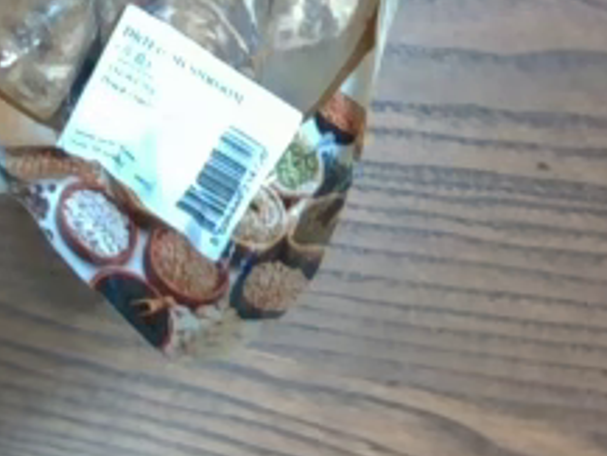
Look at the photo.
The spot at (303,110) is at a depth of 22.2 centimeters.
Between the spot at (390,34) and the spot at (132,132), the one that comes first in depth is the spot at (132,132).
The vector from the spot at (132,132) to the spot at (43,345) has a length of 8.2 centimeters.
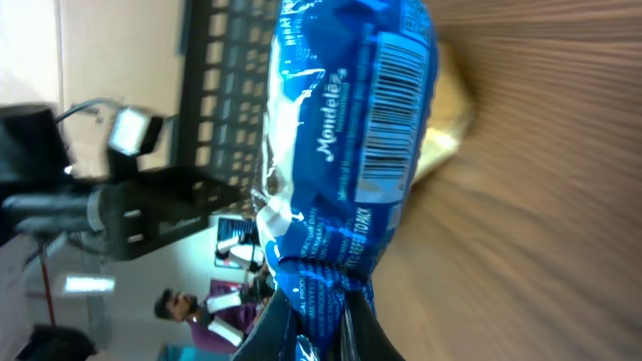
The spot at (162,26) is at a depth of 81.4 centimeters.
Between the spot at (376,19) and the spot at (49,235), the one that comes first in depth is the spot at (376,19).
The vector from the spot at (162,26) to the spot at (376,19) has a length of 91.8 centimeters.
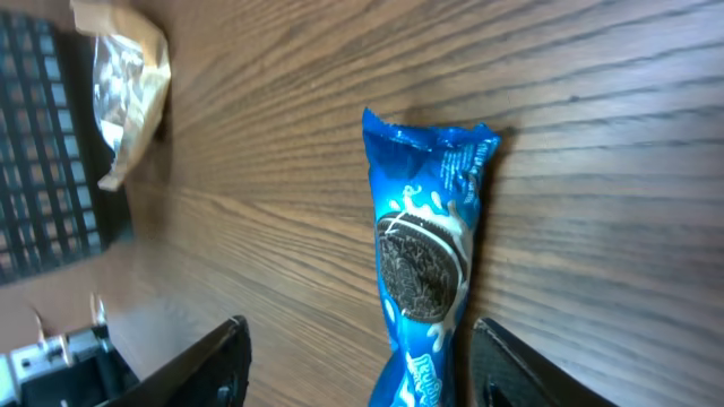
The spot at (158,200) is at a depth of 45.9 centimeters.
Between the spot at (132,29) and the spot at (345,200), the one that comes first in depth is the spot at (345,200).
The vector from the spot at (345,200) to the spot at (557,112) has a length of 12.5 centimeters.
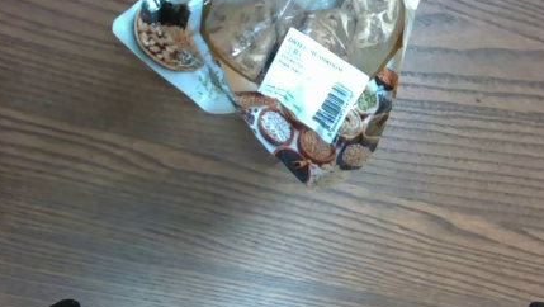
The spot at (13,84) is at a depth of 24.6 centimeters.
The vector from the spot at (453,189) to the spot at (502,46) has a length of 9.8 centimeters.
